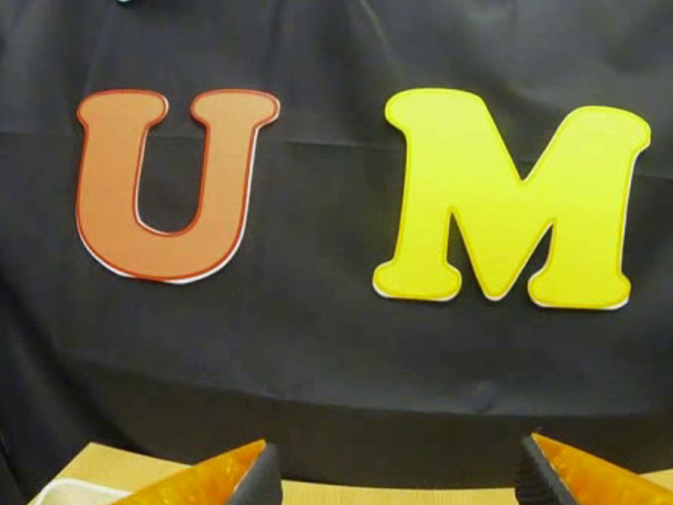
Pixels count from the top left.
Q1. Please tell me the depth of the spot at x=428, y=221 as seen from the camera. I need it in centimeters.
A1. 53.6 centimeters.

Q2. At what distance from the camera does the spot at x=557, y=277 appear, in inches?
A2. 20.7 inches.

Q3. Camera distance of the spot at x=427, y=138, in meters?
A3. 0.522 meters.

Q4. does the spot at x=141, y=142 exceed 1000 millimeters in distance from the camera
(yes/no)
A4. No.

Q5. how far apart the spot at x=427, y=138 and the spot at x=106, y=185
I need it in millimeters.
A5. 402 millimeters.

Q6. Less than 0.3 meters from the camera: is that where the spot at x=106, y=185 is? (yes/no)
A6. No.

